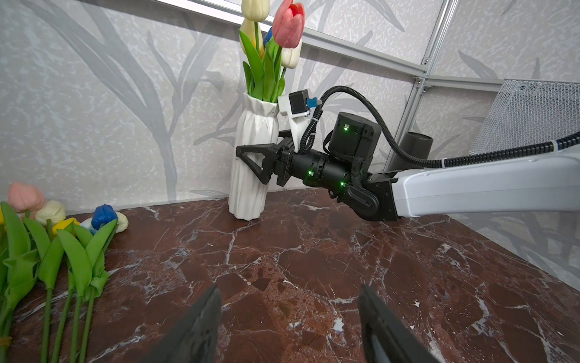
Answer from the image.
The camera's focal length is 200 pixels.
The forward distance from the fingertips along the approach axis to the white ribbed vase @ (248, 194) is 301 mm.
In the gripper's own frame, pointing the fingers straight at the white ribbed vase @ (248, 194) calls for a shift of 80 mm to the left and 123 mm down.
